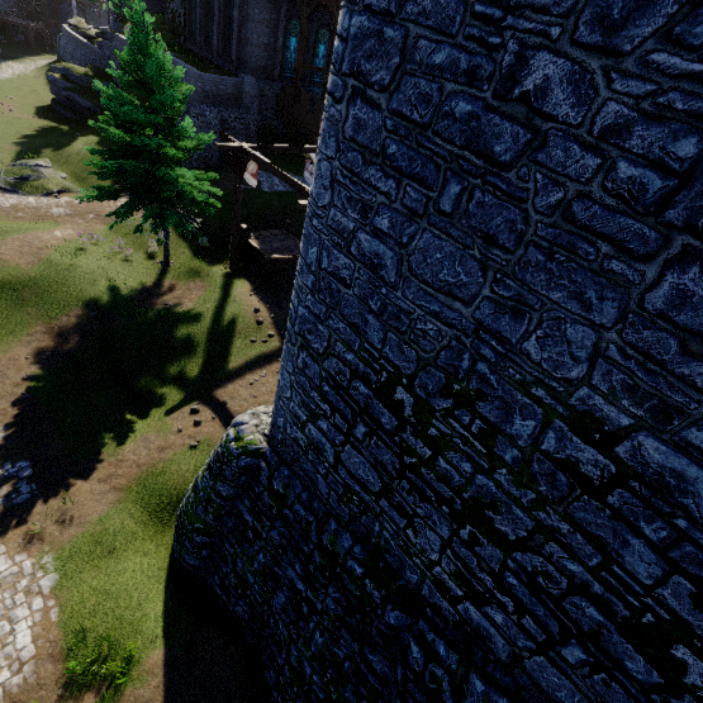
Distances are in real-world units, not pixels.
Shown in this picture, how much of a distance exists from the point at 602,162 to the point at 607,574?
3694mm

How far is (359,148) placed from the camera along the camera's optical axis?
14.7 feet

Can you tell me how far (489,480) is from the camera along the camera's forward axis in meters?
4.57

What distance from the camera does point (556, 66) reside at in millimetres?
2886

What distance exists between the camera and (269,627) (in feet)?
30.5

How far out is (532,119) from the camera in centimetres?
311

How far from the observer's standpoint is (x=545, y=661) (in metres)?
4.80

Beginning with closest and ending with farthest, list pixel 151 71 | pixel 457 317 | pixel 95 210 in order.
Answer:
pixel 457 317 < pixel 151 71 < pixel 95 210

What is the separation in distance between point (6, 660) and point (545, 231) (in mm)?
13137

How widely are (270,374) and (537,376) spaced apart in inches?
572

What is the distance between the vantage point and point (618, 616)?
392cm

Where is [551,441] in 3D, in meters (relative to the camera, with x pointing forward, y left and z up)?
(3.86, -1.92, -0.85)

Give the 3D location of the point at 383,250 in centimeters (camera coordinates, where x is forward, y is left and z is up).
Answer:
(468, -37, 119)

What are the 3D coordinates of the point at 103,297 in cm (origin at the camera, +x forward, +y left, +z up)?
(1874, 1129, 252)

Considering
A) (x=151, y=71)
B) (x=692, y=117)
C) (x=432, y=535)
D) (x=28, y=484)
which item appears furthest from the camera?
(x=151, y=71)

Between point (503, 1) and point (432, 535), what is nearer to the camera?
point (503, 1)

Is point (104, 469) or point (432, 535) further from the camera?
point (104, 469)

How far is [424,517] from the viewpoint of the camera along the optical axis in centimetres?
560

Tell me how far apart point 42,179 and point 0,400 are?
19533 mm

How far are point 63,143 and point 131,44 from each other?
22.3m

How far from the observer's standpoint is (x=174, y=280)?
69.4 ft

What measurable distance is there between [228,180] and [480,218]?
1144 inches

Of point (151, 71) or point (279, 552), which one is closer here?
point (279, 552)
